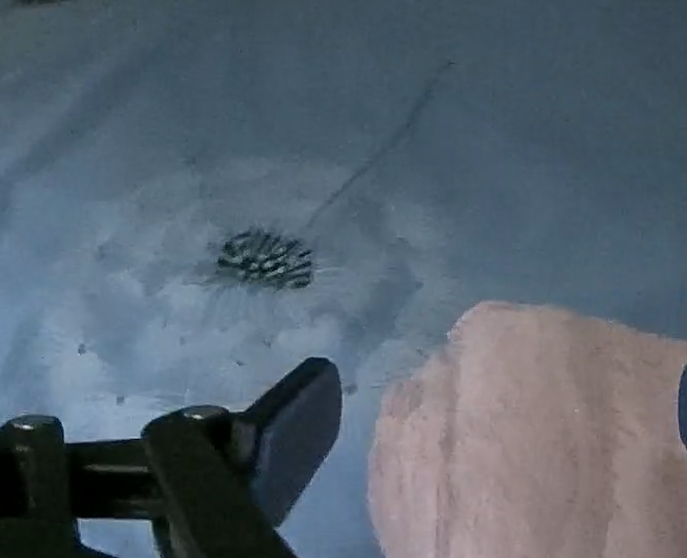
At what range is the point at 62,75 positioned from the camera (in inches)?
18.20

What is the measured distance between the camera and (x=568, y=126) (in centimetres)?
41.0

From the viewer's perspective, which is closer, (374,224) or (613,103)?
(374,224)

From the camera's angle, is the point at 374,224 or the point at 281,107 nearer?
the point at 374,224

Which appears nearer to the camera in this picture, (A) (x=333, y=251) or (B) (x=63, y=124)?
(A) (x=333, y=251)

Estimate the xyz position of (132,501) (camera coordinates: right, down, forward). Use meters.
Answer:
(-0.030, 0.031, 0.102)

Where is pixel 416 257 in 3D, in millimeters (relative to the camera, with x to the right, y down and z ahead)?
(31, -9, 327)

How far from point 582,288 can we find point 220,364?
0.149m

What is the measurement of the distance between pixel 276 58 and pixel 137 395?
270 mm

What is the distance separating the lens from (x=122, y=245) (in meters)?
0.337

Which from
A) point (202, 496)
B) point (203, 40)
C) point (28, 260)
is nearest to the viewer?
point (202, 496)

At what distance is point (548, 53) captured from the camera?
0.480 metres

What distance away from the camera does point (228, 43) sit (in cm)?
49.0

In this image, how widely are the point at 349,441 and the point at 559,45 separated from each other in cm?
34.3

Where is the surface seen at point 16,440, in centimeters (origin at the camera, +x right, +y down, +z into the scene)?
(-4.6, 2.3, 9.9)

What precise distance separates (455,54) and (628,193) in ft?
0.546

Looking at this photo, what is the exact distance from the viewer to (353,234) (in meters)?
0.339

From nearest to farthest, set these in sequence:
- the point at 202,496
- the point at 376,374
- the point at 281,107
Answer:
1. the point at 202,496
2. the point at 376,374
3. the point at 281,107

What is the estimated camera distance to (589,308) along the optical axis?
0.302 meters

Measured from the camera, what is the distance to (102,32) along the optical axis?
510 millimetres

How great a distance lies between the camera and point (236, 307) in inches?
12.05

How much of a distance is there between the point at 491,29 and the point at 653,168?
179 millimetres

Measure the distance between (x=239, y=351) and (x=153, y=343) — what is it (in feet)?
0.113
